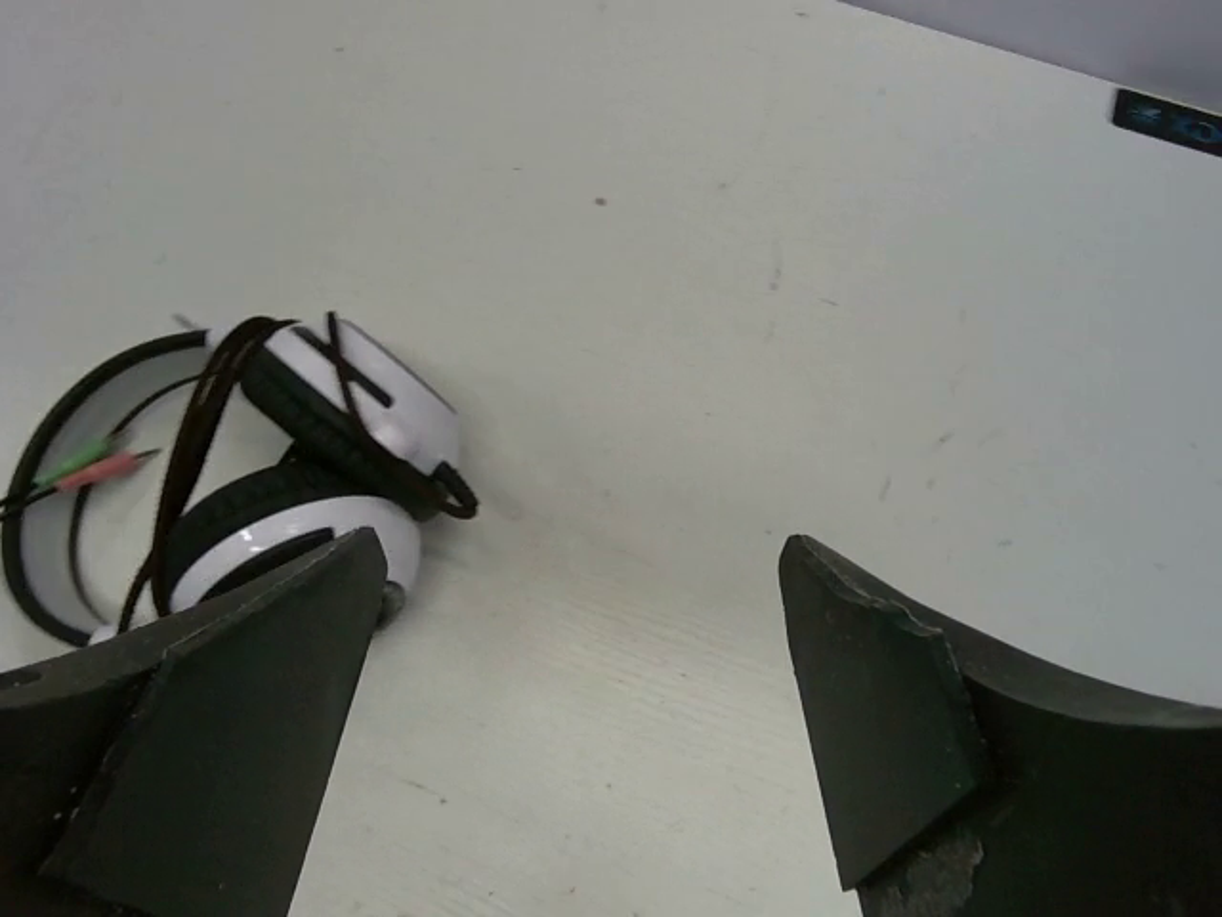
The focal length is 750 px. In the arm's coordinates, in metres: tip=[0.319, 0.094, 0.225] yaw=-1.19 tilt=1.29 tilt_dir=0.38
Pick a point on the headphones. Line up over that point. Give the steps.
Headphones: at (371, 459)
Going straight down, the gripper lands at: (594, 687)
Offset right in the image ~ -0.087 m
Offset up in the image ~ 0.074 m
Image right, in the arm's axes = (cos(yaw), sin(yaw)) = (cos(-1.19), sin(-1.19)) = (0.372, -0.928)
Image up, in the arm's axes = (-sin(yaw), cos(yaw)) = (0.928, 0.372)
Move = offset right * image right + offset up * image up = -0.087 * (0.372, -0.928) + 0.074 * (0.928, 0.372) = (0.036, 0.108) m
New position = tip + move = (0.319, 0.094) + (0.036, 0.108) = (0.355, 0.202) m
Distance to move = sqrt(0.036**2 + 0.108**2) = 0.114 m
Already lined up (within 0.02 m)? 0.114 >= 0.02, so no
